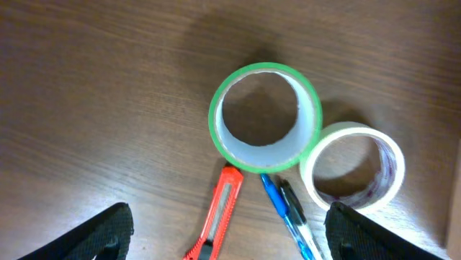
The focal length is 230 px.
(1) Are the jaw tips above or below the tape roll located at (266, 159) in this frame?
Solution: below
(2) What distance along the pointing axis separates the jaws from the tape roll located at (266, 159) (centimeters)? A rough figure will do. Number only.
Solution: 11
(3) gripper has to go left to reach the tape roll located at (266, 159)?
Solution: no
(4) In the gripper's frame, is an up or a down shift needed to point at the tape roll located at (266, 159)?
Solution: down
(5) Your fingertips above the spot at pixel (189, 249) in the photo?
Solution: yes
